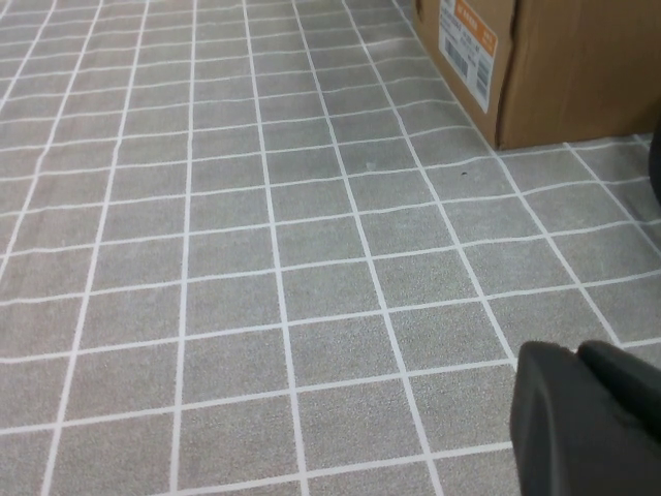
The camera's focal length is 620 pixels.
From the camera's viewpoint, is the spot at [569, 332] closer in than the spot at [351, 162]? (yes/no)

Yes.

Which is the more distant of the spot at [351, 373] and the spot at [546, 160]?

The spot at [546, 160] is more distant.

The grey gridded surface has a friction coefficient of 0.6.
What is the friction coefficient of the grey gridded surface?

It is 0.6

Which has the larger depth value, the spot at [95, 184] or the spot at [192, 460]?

I'd go with the spot at [95, 184].

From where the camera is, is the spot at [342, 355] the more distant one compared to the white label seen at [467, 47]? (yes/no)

No.

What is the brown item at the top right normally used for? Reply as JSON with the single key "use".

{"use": "packing, storing or shipping goods"}

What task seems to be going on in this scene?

No clear task is visible

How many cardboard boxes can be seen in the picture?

Just one

